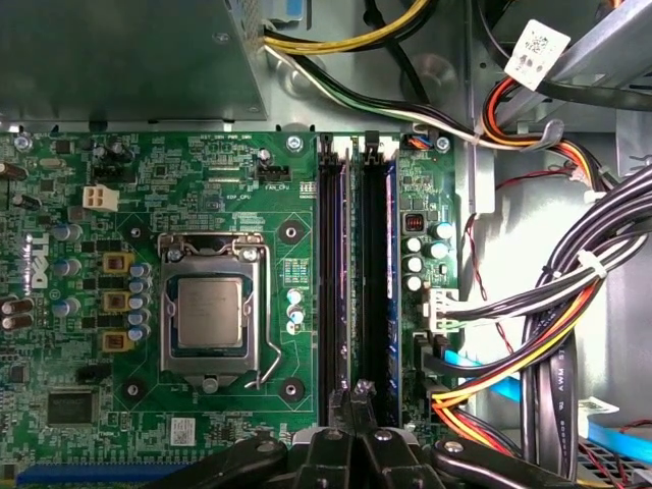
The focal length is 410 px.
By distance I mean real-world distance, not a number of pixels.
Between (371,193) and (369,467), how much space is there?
0.408 feet

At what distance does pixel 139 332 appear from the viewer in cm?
18.4

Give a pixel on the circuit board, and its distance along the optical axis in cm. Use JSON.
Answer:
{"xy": [295, 203], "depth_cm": 19.6}

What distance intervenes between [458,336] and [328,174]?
0.338ft

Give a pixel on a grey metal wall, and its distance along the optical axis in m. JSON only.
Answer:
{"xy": [500, 256], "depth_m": 0.211}

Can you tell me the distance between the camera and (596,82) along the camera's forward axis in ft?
0.449

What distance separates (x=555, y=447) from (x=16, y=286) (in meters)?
0.239

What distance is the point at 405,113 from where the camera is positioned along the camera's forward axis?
193mm

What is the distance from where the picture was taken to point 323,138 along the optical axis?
0.631 feet

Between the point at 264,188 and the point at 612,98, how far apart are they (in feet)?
0.467

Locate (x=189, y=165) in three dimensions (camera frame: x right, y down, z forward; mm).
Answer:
(-66, -41, 197)

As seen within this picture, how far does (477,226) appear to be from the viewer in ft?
0.690

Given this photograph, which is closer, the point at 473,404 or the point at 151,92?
the point at 151,92

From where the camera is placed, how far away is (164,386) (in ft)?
0.626

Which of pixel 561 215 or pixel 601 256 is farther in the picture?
pixel 561 215

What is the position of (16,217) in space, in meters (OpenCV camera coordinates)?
(-0.150, -0.016, 0.194)

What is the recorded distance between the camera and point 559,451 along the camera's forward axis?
0.440 feet

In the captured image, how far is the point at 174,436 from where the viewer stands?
7.46 inches

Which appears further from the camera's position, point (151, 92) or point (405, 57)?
point (405, 57)
